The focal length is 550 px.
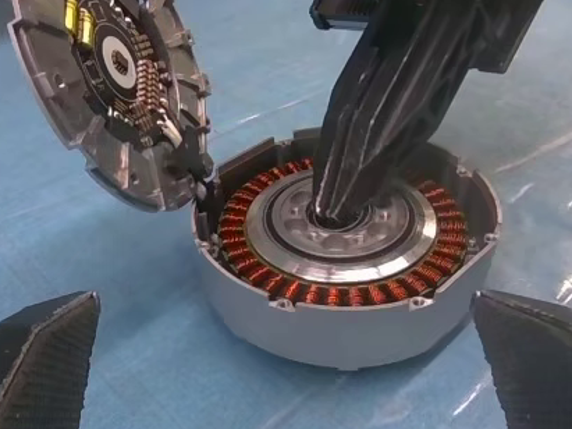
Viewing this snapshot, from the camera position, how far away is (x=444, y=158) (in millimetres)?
191

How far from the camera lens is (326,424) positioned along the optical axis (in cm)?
15.0

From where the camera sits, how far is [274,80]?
1.117ft

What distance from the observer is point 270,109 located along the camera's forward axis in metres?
0.306

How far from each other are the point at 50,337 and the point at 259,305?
7.6 cm

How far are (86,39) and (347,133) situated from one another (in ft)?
0.253

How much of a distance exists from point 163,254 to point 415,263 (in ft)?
0.316

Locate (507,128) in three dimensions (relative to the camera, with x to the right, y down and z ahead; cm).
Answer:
(10.3, -4.0, 27.6)

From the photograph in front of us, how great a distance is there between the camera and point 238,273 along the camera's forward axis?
161 mm

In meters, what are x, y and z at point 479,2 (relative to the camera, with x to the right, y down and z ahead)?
(0.052, -0.058, 0.162)

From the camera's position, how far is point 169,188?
0.160 metres

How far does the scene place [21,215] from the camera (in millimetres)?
233

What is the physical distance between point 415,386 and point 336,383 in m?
0.023

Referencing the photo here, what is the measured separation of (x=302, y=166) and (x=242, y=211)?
0.105 ft

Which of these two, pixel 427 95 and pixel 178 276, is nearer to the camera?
pixel 427 95

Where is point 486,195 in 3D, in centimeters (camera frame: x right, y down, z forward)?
(6.1, -0.5, 17.8)

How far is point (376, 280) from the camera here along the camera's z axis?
155 millimetres

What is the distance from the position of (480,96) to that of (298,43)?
137 mm

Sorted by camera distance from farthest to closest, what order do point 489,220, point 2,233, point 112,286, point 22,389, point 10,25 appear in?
point 2,233 > point 112,286 > point 489,220 > point 10,25 > point 22,389

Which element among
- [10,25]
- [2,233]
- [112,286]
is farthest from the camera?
[2,233]

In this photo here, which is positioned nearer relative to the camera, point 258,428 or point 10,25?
point 10,25

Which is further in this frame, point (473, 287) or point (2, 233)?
point (2, 233)

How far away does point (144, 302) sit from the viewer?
0.188 meters
